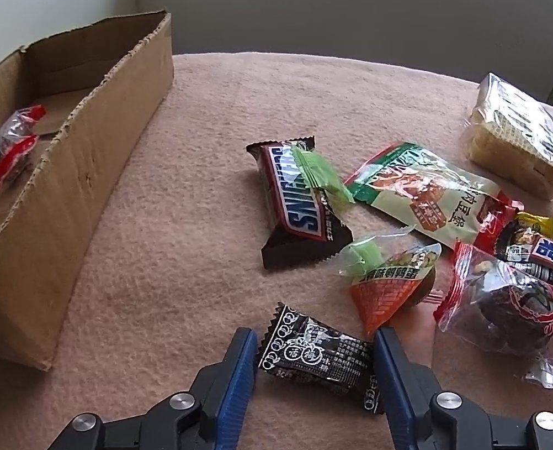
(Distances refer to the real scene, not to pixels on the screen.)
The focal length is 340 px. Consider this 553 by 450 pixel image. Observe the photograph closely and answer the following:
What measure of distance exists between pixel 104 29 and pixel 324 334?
0.952 ft

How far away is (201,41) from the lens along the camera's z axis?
2.183ft

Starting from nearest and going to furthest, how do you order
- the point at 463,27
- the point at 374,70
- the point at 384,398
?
the point at 384,398
the point at 374,70
the point at 463,27

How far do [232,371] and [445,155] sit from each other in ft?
0.661

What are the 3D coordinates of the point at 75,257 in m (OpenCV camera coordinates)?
(-0.091, 0.013, 0.133)

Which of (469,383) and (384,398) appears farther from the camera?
(469,383)

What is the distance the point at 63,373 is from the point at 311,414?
0.099 meters

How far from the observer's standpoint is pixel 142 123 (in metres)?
0.204

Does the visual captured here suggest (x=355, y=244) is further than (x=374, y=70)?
No

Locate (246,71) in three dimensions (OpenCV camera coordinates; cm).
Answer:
(-2.8, -13.5, 27.7)

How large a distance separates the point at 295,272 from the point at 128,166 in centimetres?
12.2

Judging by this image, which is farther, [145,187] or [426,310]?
[145,187]

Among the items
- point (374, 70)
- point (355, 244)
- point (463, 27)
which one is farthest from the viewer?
point (463, 27)

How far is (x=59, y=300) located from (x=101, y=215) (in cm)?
5.7

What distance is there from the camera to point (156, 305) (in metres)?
0.131

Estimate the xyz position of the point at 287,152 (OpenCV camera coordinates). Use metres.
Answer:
(0.005, -0.037, 0.173)

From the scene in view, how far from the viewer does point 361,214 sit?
0.563ft

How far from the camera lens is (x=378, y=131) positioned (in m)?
0.225

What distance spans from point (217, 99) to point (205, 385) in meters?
0.211

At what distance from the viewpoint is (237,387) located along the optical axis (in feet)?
0.285

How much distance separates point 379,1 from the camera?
0.592 metres

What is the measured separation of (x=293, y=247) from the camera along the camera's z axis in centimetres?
14.5

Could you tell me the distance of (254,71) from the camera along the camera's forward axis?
0.912 ft
